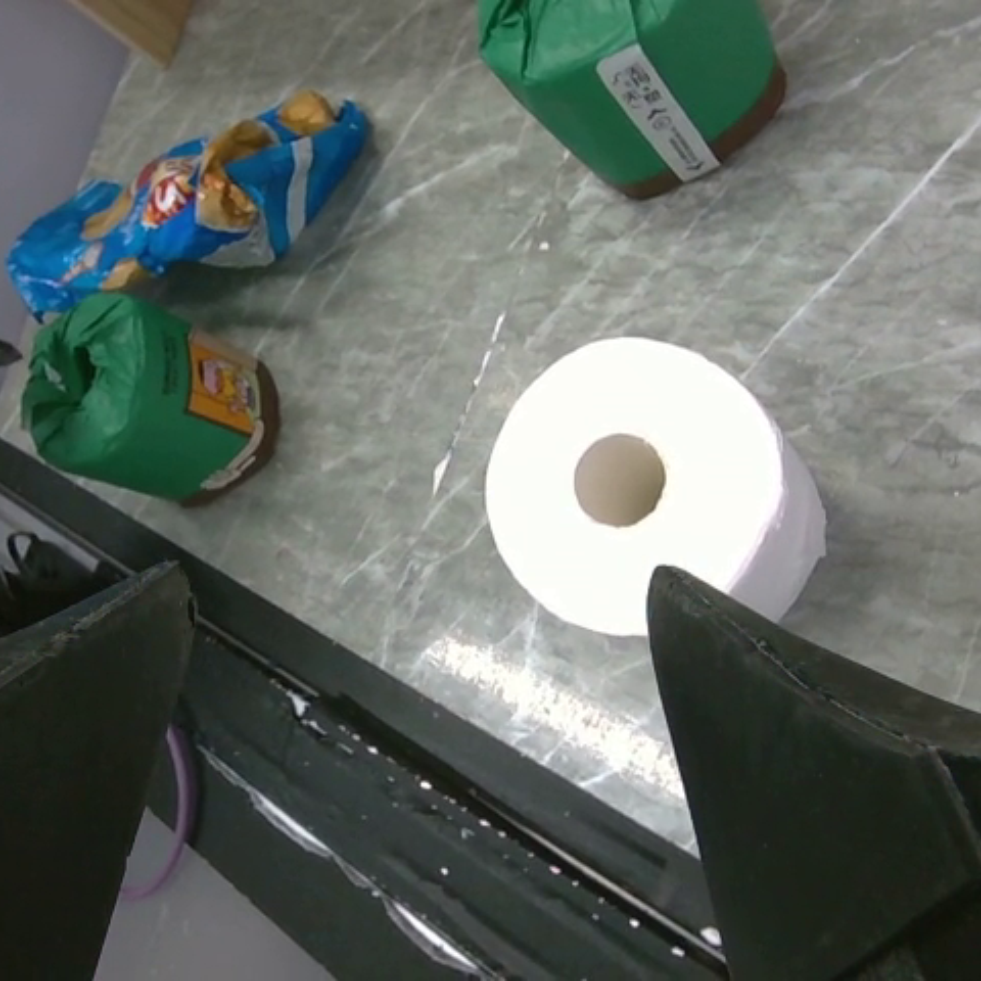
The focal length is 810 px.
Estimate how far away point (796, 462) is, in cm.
30.6
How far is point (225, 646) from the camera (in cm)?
52.5
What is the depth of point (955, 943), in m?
0.06
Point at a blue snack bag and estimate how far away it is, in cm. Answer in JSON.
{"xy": [231, 199], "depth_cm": 44.7}
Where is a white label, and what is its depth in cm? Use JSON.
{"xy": [630, 76], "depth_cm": 33.0}
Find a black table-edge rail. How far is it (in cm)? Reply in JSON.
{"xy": [444, 826], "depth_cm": 41.2}
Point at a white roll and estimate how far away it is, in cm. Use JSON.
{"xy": [640, 460], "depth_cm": 29.2}
